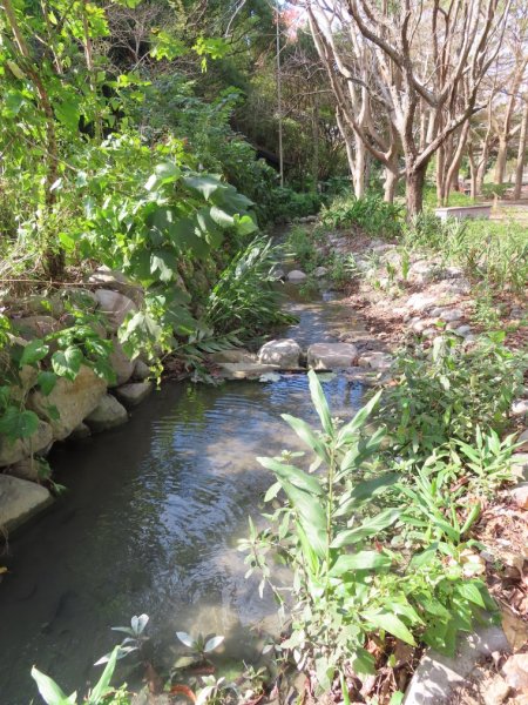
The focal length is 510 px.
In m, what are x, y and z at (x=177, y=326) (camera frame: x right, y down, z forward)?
(-0.31, -0.10, 1.87)

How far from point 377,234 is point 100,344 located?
7.93 m

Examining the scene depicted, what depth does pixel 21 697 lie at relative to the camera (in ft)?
6.23

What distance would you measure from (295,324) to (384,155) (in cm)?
550

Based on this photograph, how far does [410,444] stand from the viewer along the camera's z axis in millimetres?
2758

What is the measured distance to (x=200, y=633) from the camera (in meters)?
2.12

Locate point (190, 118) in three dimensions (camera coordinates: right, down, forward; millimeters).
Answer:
(-1297, -4139, 9078)

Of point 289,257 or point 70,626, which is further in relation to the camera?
point 289,257

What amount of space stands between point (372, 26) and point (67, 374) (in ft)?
29.1

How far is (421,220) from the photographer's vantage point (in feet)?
26.7

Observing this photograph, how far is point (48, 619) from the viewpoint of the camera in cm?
223

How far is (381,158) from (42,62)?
893 cm

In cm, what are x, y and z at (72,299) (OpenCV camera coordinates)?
(-124, -34, 331)

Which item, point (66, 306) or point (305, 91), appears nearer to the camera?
point (66, 306)

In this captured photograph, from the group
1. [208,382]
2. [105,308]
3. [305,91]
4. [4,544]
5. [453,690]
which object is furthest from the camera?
[305,91]

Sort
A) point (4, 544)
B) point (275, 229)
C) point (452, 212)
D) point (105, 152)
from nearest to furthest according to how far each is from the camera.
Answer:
point (105, 152)
point (4, 544)
point (452, 212)
point (275, 229)

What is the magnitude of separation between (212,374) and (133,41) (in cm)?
1124

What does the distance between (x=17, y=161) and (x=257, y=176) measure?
11877 mm

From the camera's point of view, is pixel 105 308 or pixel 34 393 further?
pixel 105 308

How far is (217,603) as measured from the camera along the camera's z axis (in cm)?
230

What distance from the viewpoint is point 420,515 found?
213cm

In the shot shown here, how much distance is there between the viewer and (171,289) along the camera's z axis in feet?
5.77

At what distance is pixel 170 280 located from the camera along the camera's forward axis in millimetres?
1641
